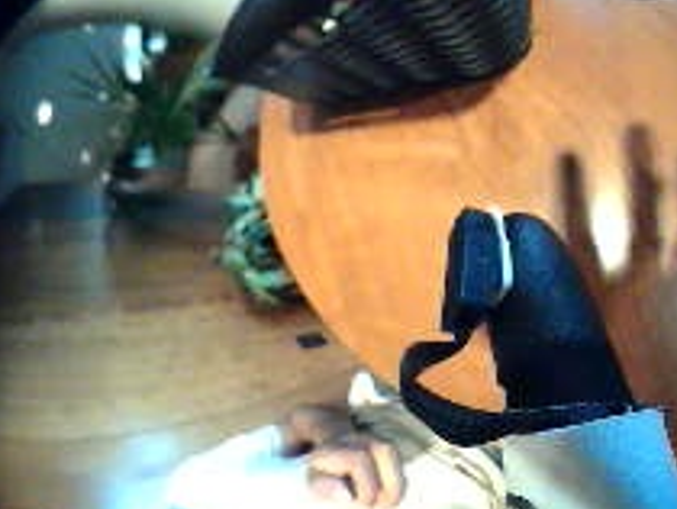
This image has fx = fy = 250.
1. What's the spatial distance between the surface at [420, 268] and the surface at [391, 330]? (Unit: centimetres)
5.0 cm.
2. Distance of the surface at [249, 240] from the lens? (Unit: centimetres)
95.0 cm.
3. In this picture, how far from the camera is the surface at [359, 53]? (Unit: centimetres)
12.8 cm.
4. Farther one, the surface at [278, 214] or the surface at [391, 330]?
The surface at [278, 214].
5. Checking: how far is the surface at [243, 314] from my camera right now? (Unit: centimetres)
92.6 cm.
6. What's the 3D distance the surface at [243, 314] to the surface at [249, 240]? (Unit: centimetres)
29.2 cm.
7. How far from the camera would you say the surface at [420, 268] is? (Unit: centimetres)
15.8 cm.
